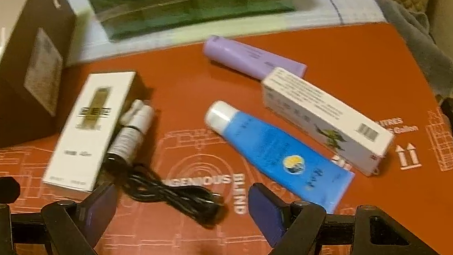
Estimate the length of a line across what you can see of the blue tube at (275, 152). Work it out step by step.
Real size ≈ 4.1 cm
Edge pixels: (263, 173), (287, 133)
Size in the image = √((287 − 263)² + (173 − 133)²) = 47 px
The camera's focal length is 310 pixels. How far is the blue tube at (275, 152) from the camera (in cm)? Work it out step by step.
Depth = focal length × real size ÷ size in the image = 310 × 4.1 ÷ 47 = 27.0 cm
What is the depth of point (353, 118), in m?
0.224
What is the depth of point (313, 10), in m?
0.365
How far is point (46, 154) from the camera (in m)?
0.332
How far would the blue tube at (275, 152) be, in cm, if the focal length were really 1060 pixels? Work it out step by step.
Depth = focal length × real size ÷ size in the image = 1060 × 4.1 ÷ 47 = 92.5 cm
